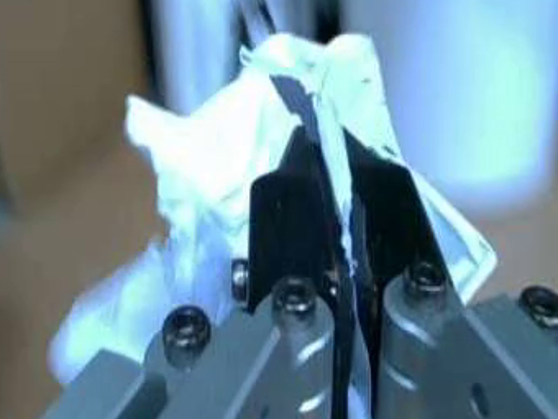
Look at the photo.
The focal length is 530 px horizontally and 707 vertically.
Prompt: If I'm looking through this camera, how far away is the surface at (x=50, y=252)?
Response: 770 millimetres.

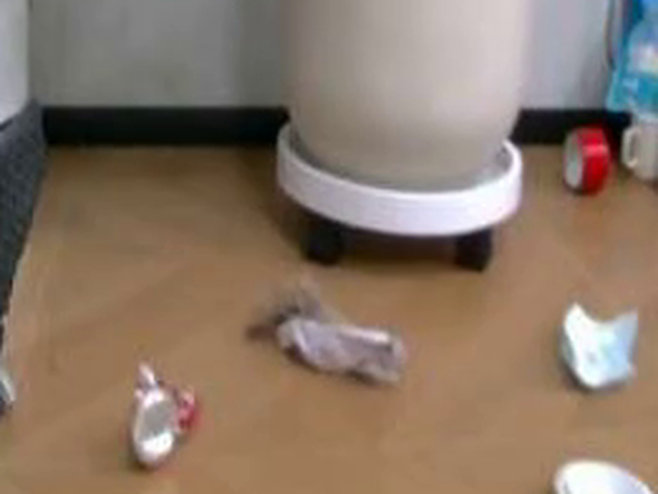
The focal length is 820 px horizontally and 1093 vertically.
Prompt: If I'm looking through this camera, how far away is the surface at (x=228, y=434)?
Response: 916 millimetres.

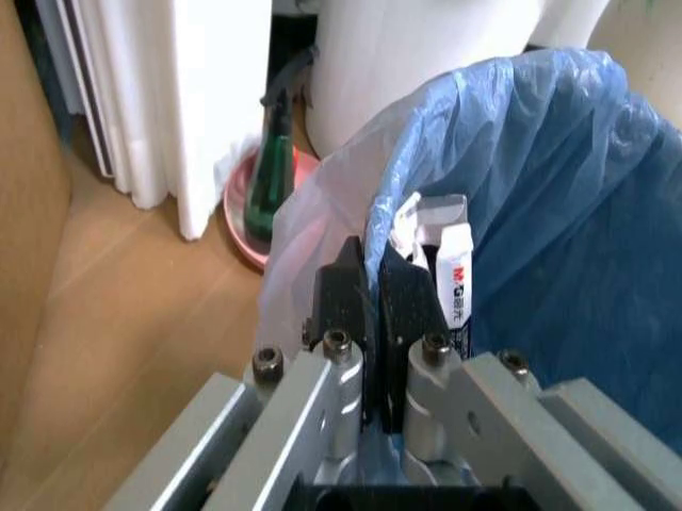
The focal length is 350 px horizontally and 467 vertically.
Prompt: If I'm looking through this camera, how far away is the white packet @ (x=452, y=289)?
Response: 195 millimetres.

